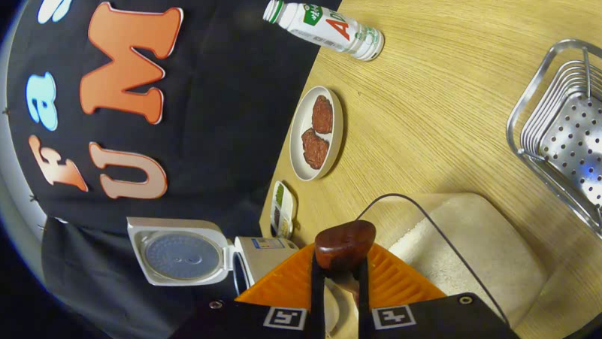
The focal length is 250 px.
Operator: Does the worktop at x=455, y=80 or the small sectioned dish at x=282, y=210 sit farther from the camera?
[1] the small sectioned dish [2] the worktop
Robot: 1
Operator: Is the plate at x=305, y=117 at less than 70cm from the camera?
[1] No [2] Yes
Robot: 2
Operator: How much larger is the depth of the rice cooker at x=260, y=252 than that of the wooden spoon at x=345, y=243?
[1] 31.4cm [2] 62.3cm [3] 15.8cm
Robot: 1
